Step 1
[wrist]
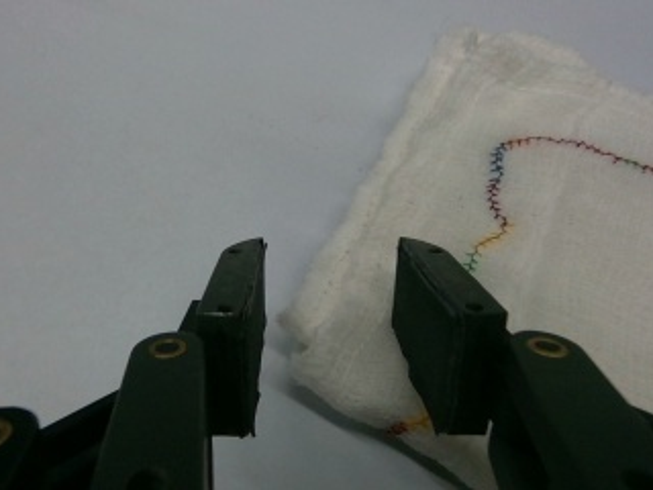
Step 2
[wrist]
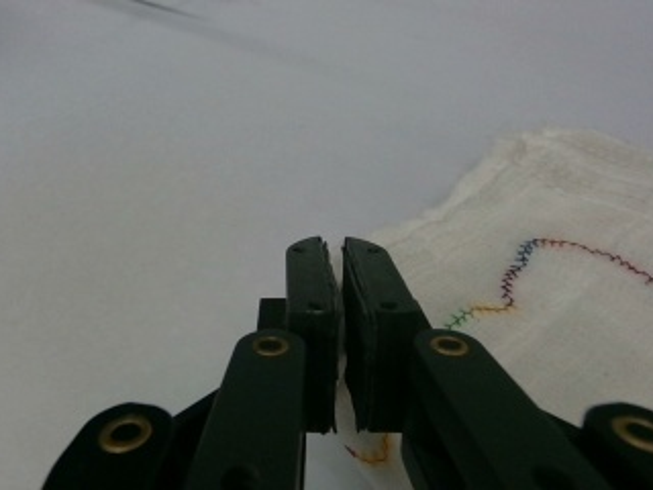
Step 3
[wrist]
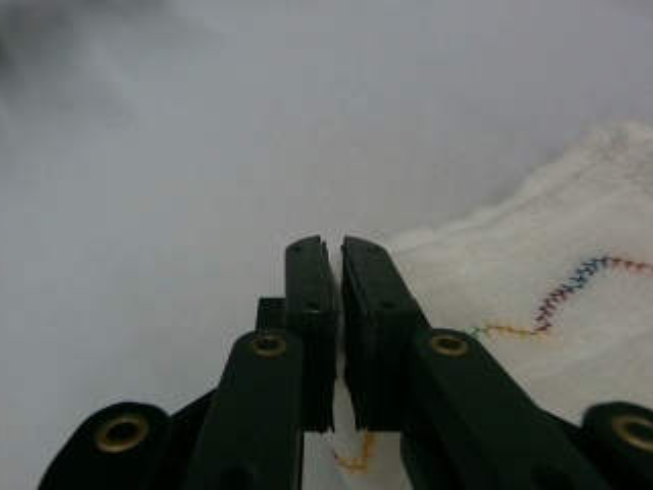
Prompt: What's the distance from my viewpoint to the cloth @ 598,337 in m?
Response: 0.099

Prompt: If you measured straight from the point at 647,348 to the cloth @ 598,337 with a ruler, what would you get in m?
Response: 0.009

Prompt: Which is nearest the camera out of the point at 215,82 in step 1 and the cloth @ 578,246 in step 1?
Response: cloth @ 578,246 in step 1

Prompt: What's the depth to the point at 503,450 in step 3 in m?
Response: 0.050

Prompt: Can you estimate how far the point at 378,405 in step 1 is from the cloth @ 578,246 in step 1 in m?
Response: 0.067

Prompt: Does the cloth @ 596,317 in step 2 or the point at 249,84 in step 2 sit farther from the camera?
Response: point at 249,84 in step 2

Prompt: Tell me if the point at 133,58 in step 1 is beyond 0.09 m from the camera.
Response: yes

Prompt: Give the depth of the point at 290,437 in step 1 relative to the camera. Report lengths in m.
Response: 0.111

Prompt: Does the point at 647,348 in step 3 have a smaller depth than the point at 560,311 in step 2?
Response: yes

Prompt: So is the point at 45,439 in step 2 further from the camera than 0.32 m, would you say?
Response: no

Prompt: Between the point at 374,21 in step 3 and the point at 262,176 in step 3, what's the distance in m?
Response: 0.098

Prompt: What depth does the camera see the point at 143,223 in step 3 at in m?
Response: 0.170

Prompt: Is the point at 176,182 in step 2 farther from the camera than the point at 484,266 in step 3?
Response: yes

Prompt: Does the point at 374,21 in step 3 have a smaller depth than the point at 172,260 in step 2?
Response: no

